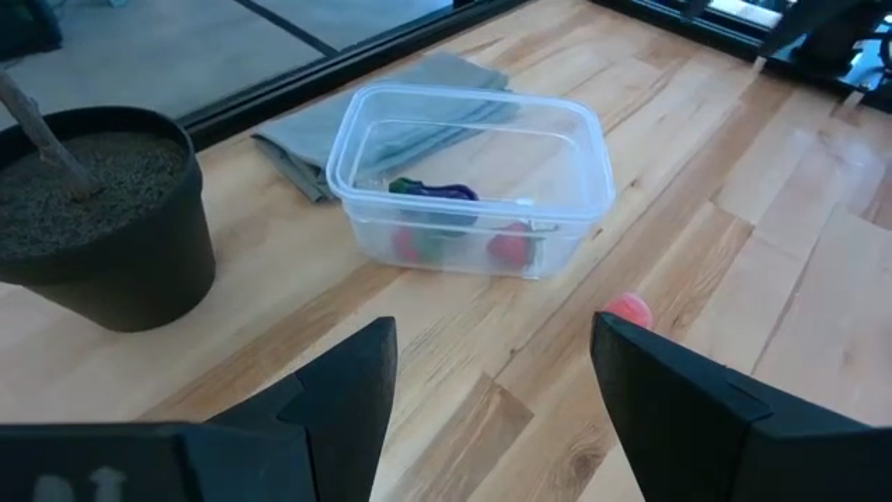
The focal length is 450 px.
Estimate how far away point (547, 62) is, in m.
0.54
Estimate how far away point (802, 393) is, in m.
0.29
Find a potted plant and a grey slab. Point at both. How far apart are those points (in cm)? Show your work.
Potted plant: pixel (106, 250), depth ≈ 21.9 cm
Grey slab: pixel (342, 21), depth ≈ 254.8 cm
Difference in the image plane ≈ 140.0 cm
Depth difference = 254.8 − 21.9 = 232.9 cm
Distance = √(difference in the image plane² + depth difference²) = √(140.0² + 232.9²) = 271.7 cm
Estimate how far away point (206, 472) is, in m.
0.04
